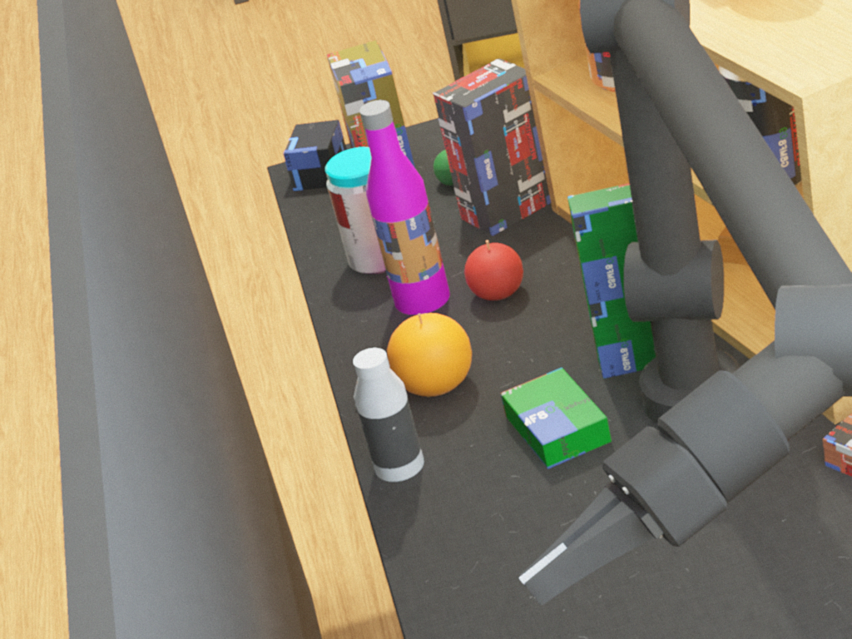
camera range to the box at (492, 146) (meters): 1.9
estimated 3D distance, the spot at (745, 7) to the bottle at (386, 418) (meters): 0.5
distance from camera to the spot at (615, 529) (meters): 1.1
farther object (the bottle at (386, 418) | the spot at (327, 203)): spot at (327, 203)
